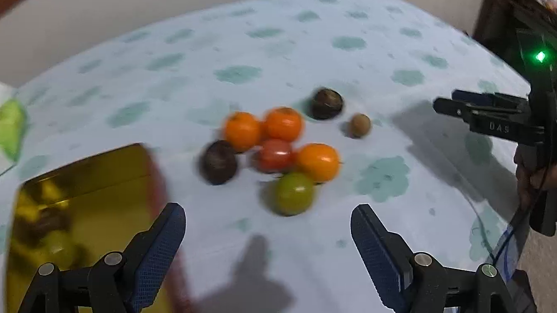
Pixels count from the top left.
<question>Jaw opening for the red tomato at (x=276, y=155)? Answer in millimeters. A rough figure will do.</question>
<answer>32</answer>
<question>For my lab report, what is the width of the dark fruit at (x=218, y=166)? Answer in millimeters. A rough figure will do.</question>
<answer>38</answer>
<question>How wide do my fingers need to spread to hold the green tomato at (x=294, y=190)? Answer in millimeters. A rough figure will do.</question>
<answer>30</answer>
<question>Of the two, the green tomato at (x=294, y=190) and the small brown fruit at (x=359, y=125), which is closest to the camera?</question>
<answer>green tomato</answer>
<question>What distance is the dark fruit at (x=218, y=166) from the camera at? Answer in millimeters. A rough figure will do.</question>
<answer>224</answer>
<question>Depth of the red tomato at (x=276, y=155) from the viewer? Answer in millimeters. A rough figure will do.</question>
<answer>224</answer>
